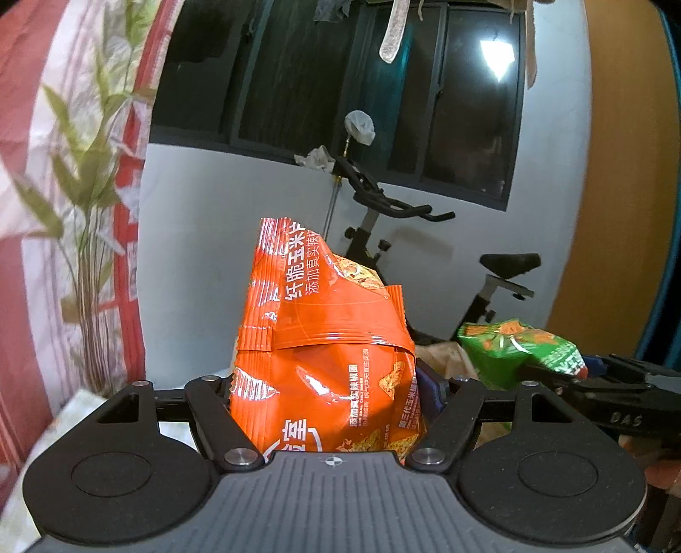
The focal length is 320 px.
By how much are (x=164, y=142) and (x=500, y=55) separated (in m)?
1.643

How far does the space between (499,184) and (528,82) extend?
2.343 feet

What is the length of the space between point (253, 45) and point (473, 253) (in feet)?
4.541

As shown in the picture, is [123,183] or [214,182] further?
[214,182]

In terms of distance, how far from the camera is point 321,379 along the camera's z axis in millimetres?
109

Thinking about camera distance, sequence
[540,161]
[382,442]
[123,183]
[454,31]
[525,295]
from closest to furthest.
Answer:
[382,442] → [123,183] → [525,295] → [540,161] → [454,31]

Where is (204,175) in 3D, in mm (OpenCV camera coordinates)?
(-482, -410, 1055)

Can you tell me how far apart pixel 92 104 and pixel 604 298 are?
116.6 cm

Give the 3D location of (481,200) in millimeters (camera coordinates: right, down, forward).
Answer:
(672, -397, 1320)

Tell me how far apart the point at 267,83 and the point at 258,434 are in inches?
64.25

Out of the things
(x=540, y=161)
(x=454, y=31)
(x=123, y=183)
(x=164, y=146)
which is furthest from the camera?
(x=454, y=31)

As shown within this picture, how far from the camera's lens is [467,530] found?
0.037 m

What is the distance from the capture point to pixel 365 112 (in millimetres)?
1717

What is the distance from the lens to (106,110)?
1.337 ft

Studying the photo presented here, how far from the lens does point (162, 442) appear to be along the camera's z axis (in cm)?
5.9

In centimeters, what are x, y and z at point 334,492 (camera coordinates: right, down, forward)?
(0.0, 3.8, 5.0)

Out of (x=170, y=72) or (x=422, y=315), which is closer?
(x=170, y=72)

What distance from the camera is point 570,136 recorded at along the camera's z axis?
0.976m

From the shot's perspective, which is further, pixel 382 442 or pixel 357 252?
pixel 357 252

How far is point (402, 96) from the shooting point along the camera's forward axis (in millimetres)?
1625

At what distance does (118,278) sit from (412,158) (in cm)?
150.6

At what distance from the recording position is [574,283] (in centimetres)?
65.0

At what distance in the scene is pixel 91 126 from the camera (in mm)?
384
